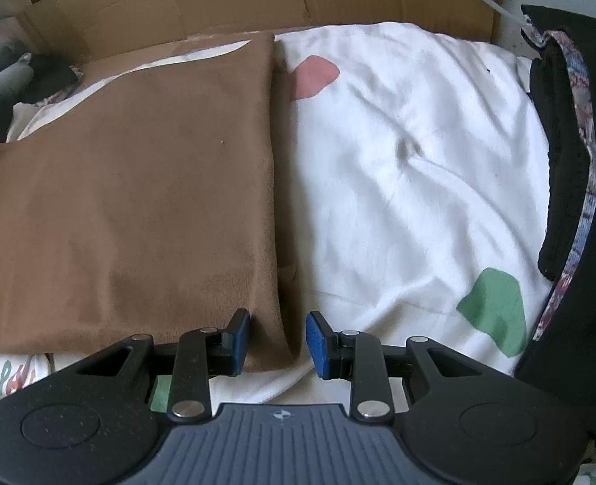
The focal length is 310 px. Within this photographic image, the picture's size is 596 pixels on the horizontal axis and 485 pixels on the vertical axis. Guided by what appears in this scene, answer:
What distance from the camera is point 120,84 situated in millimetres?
317

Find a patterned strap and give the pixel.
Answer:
[593,175]

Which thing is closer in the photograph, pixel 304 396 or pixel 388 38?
pixel 304 396

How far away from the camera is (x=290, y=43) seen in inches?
11.75

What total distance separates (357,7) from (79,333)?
1.382 feet

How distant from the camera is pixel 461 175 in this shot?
192mm

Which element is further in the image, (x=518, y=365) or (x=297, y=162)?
(x=297, y=162)

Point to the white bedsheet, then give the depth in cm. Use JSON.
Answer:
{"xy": [406, 159], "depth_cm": 20.7}

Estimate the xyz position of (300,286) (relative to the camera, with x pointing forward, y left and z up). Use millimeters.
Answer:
(186, -1, -26)

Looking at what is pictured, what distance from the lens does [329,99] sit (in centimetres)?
24.6

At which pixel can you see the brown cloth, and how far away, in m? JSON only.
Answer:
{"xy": [117, 193], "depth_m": 0.246}

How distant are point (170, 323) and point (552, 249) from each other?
0.216 meters

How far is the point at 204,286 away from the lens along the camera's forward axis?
0.600 ft

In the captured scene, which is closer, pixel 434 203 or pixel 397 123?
pixel 434 203

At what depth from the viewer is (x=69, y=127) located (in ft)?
1.062

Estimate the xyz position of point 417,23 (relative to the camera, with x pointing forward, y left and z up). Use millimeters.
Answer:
(280, -143, 252)

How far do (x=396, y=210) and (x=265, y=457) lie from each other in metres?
0.175

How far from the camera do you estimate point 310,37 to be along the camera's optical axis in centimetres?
29.3

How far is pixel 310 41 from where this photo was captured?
29.0 centimetres

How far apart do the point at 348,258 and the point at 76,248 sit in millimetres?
232
